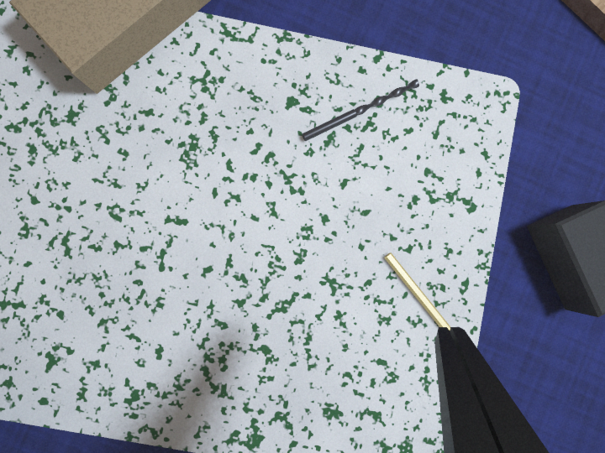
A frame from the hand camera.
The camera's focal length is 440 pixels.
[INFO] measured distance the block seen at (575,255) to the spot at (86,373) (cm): 22.9
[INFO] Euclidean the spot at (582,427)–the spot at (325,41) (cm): 23.0
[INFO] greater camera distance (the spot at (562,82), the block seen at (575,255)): spot at (562,82)
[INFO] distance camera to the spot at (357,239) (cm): 21.4
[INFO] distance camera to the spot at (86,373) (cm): 20.5
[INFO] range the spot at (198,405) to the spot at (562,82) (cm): 24.2
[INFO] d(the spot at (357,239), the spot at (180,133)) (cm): 10.0
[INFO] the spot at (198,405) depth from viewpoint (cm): 20.6
